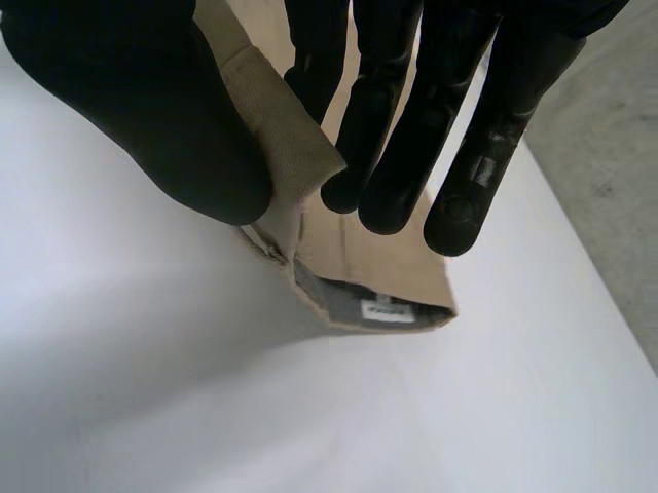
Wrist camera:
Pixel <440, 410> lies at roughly 35.7 centimeters from the camera.
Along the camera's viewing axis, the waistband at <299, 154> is 9.9 centimeters out.
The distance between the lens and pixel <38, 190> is 25.4 centimeters.
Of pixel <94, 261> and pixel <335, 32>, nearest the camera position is pixel <335, 32>.
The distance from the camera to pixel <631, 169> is 64.9 centimeters.
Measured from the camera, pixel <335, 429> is 29.5 centimeters away.
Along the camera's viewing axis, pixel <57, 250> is 24.6 centimeters out.
